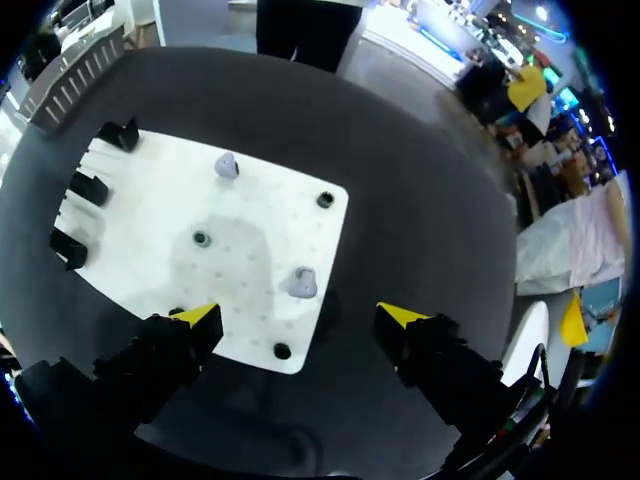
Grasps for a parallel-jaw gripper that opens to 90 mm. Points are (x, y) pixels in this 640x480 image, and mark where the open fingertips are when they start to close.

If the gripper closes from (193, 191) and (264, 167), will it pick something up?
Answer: Yes

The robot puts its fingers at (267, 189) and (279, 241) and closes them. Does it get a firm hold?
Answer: No

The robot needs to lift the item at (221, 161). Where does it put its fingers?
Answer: [[206, 184], [251, 172]]

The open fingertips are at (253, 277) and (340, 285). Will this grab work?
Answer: Yes

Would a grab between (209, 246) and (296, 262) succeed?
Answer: No

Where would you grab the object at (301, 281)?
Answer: [[294, 310], [302, 255]]

